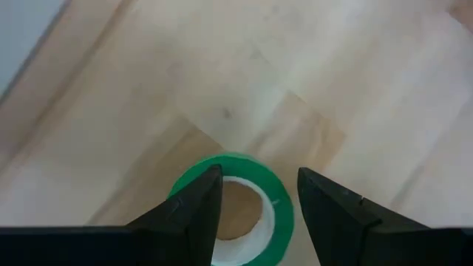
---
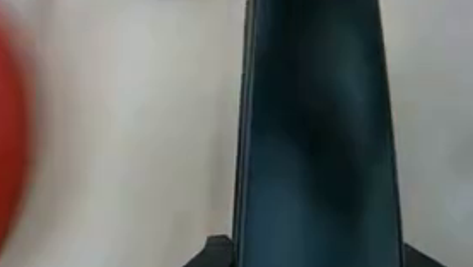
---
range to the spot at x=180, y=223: 18.2 cm.
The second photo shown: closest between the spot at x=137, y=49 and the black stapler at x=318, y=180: The black stapler at x=318, y=180.
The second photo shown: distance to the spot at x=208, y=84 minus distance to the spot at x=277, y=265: 10.4 cm.
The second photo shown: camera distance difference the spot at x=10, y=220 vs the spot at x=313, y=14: 9.3 cm.
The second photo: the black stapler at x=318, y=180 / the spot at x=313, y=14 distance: 3.5 cm.
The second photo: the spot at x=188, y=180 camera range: 18.5 cm.
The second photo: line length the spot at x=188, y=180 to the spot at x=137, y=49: 5.4 cm.
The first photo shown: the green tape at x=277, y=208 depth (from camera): 11.6 cm.
